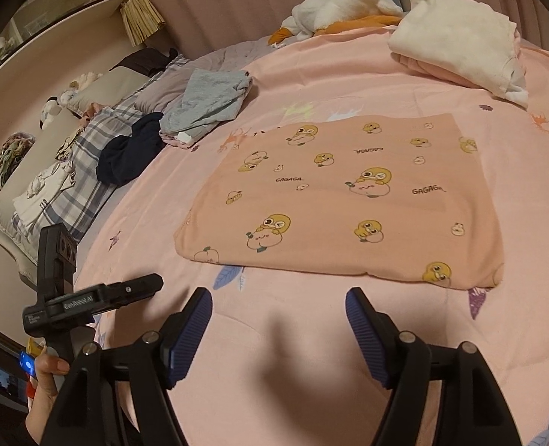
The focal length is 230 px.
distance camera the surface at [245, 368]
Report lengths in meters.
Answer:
The depth is 0.161 meters.
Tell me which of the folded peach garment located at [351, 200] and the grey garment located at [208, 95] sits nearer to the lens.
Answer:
It looks like the folded peach garment is nearer.
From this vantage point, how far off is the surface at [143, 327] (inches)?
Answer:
The camera is 9.3 inches from the surface at [143, 327].
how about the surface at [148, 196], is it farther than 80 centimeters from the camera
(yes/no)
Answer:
No.
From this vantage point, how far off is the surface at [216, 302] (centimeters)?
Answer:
I'd say 21.7 centimeters.
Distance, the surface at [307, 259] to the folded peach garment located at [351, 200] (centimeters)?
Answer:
They're about 7.2 centimeters apart.
